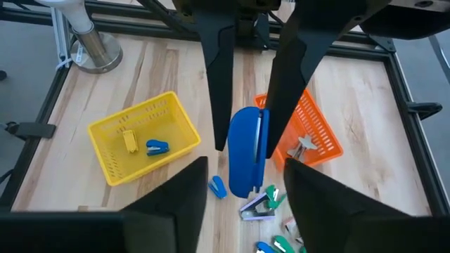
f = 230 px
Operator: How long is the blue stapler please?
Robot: 0.039 metres
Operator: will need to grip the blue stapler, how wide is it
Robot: 0.016 metres
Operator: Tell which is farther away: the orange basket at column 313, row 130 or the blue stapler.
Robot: the orange basket
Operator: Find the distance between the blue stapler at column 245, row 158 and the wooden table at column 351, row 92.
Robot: 0.519 metres
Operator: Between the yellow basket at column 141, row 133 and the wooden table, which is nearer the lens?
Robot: the yellow basket
